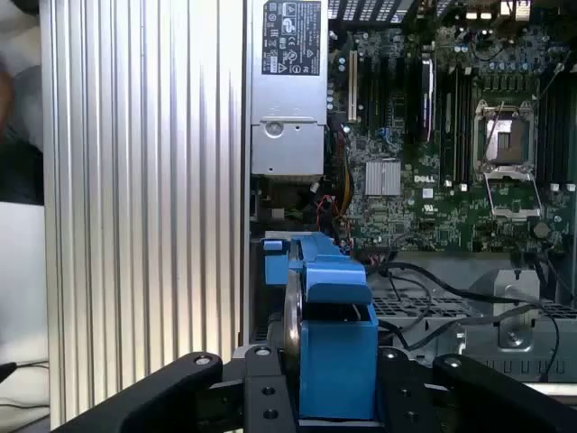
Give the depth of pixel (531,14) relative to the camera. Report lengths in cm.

Approximately 44.8 centimeters.

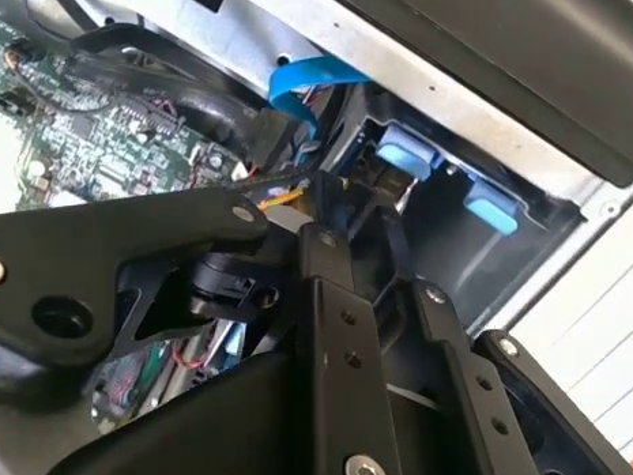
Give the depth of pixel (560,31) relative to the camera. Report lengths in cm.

Approximately 12.5 centimeters.

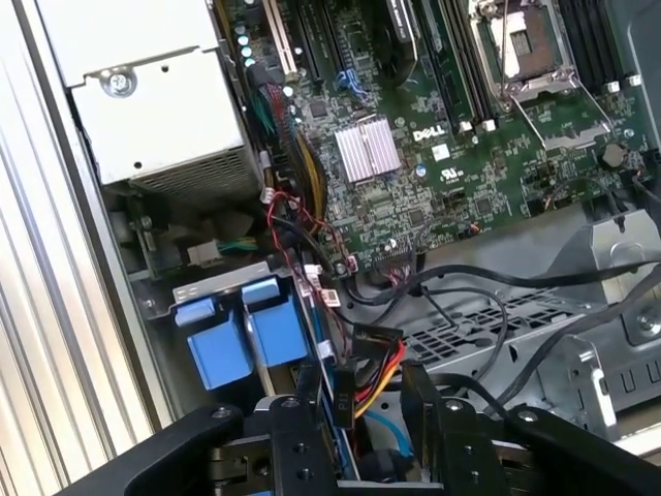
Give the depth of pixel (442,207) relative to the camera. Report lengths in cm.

Approximately 33.5 centimeters.

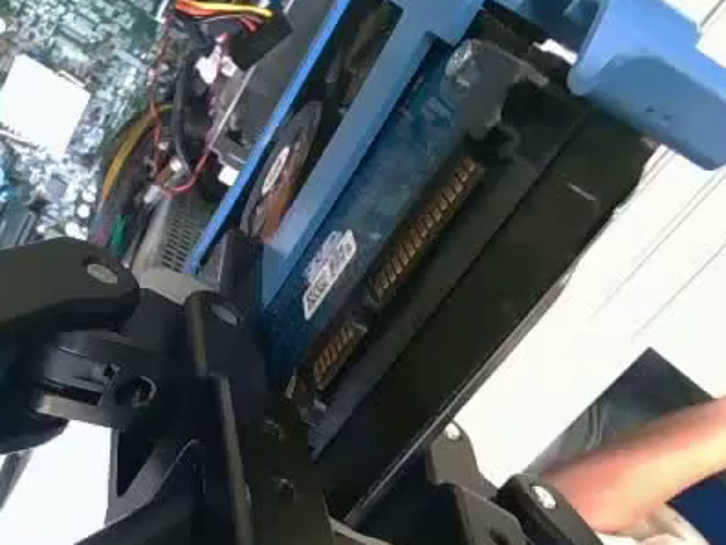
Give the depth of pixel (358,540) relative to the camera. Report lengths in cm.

Approximately 9.1 centimeters.

